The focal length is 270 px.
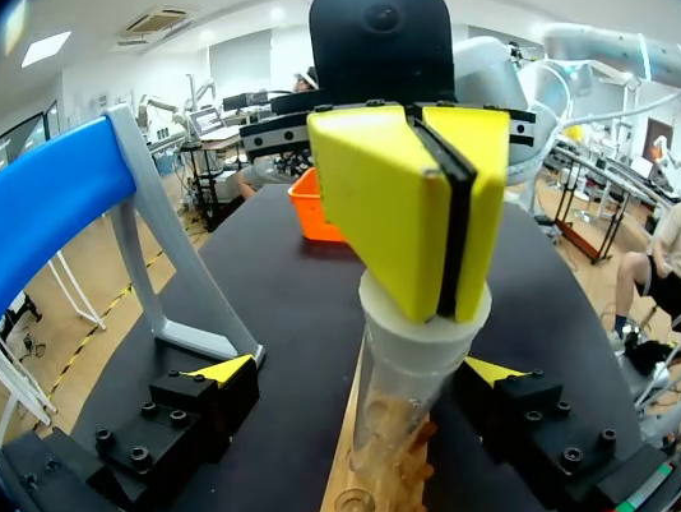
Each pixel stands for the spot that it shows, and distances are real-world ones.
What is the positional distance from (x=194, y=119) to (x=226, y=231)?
1.797 m

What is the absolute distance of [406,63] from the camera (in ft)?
0.329

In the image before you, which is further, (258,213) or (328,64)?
(258,213)

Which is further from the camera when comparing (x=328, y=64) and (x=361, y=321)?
(x=361, y=321)

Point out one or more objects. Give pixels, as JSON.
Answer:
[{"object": "test tube", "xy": [402, 414]}]

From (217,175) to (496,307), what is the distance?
2645 mm

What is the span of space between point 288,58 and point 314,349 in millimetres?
5675

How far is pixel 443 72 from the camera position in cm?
10.0

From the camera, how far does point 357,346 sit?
0.284 meters

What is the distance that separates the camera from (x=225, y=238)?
0.487 meters

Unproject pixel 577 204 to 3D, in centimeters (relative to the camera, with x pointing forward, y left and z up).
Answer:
(248.2, -307.1, 69.2)

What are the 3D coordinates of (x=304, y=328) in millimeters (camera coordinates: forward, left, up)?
(307, 43, -85)

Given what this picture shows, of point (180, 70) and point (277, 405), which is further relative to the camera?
point (180, 70)

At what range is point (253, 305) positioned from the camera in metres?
0.340

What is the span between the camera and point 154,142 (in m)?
2.534

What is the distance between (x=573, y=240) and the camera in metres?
1.747

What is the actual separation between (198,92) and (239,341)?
132.39 inches

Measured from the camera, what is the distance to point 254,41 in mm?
4022
